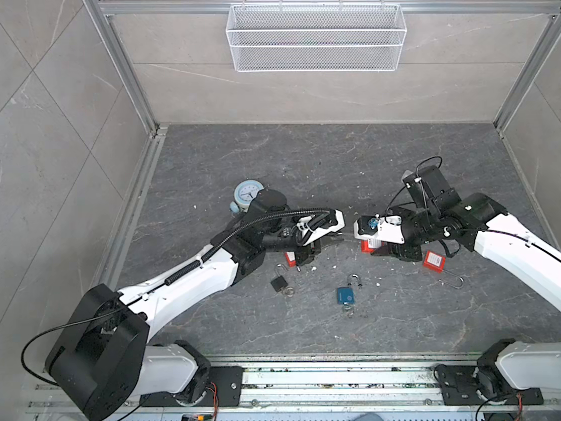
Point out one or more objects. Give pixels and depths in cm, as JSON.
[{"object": "white wire mesh basket", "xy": [357, 36], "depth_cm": 91.8}, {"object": "small black padlock", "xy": [279, 283], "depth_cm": 89.3}]
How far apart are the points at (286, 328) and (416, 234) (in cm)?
38.2
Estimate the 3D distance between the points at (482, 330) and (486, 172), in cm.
47.1
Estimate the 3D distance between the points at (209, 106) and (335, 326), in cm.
78.1
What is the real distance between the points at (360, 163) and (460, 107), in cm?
40.7
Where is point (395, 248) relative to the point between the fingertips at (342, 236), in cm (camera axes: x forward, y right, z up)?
-7.1, 9.4, -0.9
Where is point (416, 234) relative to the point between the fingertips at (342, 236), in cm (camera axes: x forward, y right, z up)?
-10.4, 12.5, 2.6
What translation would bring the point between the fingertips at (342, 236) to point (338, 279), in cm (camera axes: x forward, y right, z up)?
12.4, 0.1, -13.2
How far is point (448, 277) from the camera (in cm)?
90.5
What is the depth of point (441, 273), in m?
0.905
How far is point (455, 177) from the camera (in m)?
1.108
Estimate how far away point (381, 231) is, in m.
0.665
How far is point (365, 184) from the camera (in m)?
1.085
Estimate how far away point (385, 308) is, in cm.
85.8
